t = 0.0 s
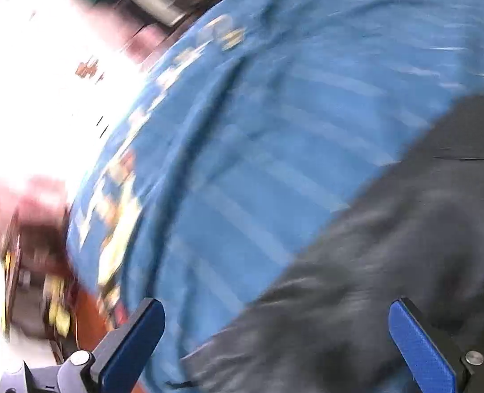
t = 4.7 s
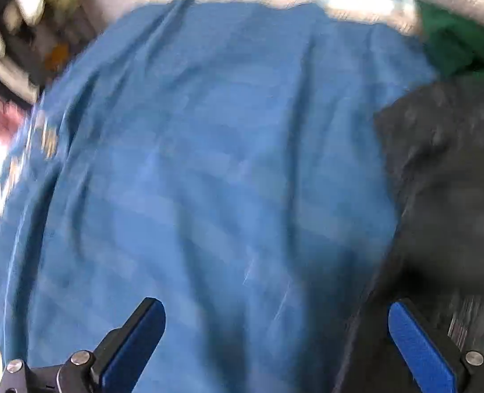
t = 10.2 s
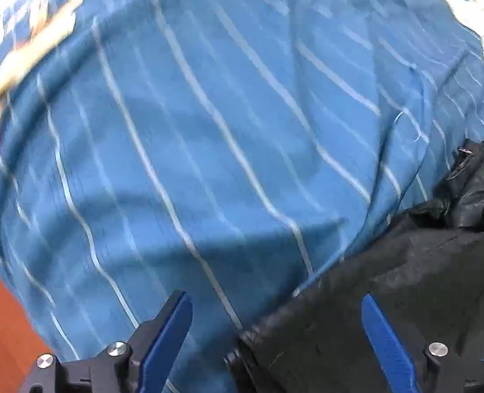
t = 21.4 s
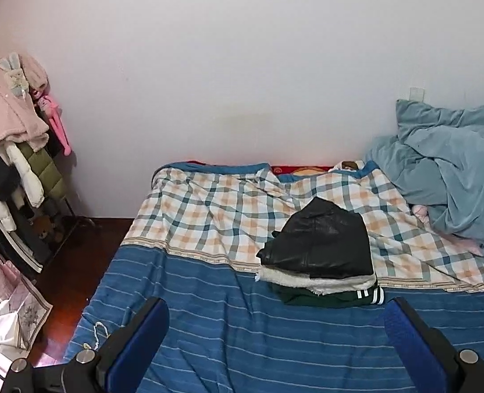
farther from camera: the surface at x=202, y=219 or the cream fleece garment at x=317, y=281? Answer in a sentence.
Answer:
When the surface at x=202, y=219 and the cream fleece garment at x=317, y=281 are compared by camera distance, the farther is the surface at x=202, y=219.
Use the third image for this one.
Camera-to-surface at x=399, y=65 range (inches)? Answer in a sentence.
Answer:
The surface at x=399, y=65 sits 10.0 inches from the camera.
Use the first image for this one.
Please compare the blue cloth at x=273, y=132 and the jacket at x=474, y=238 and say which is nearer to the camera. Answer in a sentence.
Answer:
The blue cloth at x=273, y=132 and the jacket at x=474, y=238 differ in depth, and the closer of them is the jacket.
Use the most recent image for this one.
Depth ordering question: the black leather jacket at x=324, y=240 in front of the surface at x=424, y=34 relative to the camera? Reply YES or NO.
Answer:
YES
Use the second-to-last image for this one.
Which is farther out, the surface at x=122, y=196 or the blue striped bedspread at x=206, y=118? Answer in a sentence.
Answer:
Checking the surface at x=122, y=196 against the blue striped bedspread at x=206, y=118, the farther from the camera turns out to be the blue striped bedspread at x=206, y=118.
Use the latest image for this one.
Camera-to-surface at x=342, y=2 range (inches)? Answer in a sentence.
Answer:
Measured from the camera, the surface at x=342, y=2 is 35.0 inches away.
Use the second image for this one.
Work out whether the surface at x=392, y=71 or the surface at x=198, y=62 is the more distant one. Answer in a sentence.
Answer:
Checking the surface at x=392, y=71 against the surface at x=198, y=62, the farther from the camera turns out to be the surface at x=198, y=62.
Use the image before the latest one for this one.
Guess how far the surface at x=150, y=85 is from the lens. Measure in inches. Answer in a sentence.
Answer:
The image puts the surface at x=150, y=85 at a depth of 8.1 inches.
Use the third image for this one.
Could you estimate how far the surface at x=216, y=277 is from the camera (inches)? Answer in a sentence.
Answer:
Along the camera's viewing axis, the surface at x=216, y=277 is 7.0 inches out.
